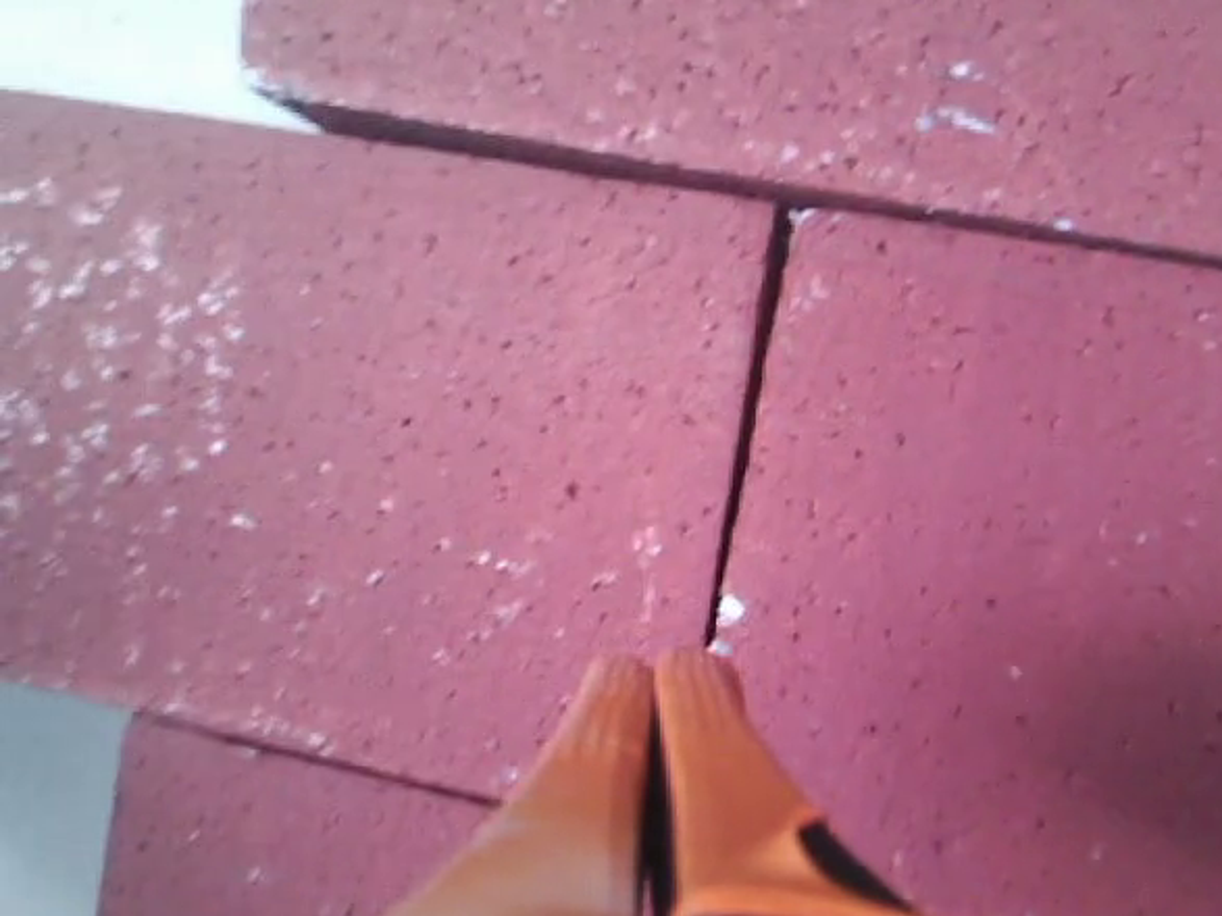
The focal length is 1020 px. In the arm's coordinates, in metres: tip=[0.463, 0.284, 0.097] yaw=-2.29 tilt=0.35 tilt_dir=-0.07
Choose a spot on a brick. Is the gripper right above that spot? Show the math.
Brick: at (1029, 577)
Where the gripper would land: (732, 607)
Offset right in the picture ≈ 0.051 m
Offset up in the picture ≈ 0.007 m
Picture right, in the arm's axes = (cos(yaw), sin(yaw)) = (cos(-2.29), sin(-2.29)) = (-0.659, -0.752)
Picture up, in the arm's axes = (-sin(yaw), cos(yaw)) = (0.752, -0.659)
Move = offset right × picture right + offset up × picture up = 0.051 × (-0.659, -0.752) + 0.007 × (0.752, -0.659) = (-0.028, -0.043) m
New position = tip + move = (0.463, 0.284) + (-0.028, -0.043) = (0.435, 0.241) m
Length of the move = √((-0.028)² + (-0.043)²) = 0.051 m
Lined up (within 0.02 m)? 0.051 ≥ 0.02, so no
